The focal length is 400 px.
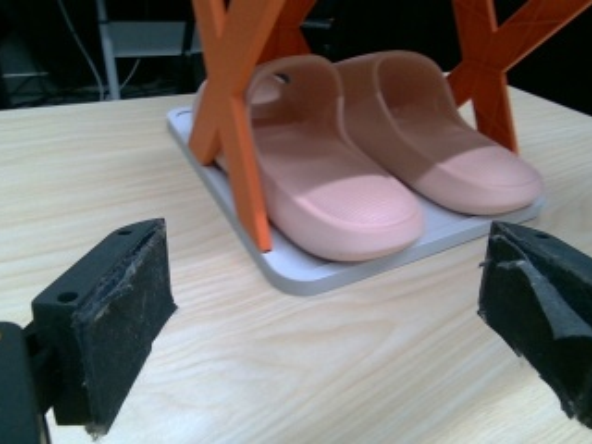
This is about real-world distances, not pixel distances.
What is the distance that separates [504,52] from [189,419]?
0.343 metres

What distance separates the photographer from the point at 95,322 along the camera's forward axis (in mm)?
67

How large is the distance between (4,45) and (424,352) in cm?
216.4

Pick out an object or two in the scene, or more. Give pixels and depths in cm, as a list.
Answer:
- white base tray (335,269): 23.0 cm

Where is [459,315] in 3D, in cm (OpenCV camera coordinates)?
(9.2, 5.3, 22.6)

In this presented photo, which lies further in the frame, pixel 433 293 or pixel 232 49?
pixel 433 293

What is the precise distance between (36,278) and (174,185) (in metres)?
0.116

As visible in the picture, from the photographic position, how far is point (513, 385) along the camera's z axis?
0.193 meters

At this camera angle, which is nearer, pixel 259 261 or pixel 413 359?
pixel 413 359

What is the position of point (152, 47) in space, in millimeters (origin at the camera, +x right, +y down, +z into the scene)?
(-657, -800, 1822)

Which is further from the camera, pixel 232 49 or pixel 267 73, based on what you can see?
pixel 267 73

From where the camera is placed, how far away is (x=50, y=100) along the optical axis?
1839mm

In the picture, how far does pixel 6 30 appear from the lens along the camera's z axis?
1677 millimetres

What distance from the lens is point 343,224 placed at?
0.719ft

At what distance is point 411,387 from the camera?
18.7 centimetres

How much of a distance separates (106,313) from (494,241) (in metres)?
0.085

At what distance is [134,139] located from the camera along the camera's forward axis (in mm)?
357

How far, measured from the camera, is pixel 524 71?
1.060 meters
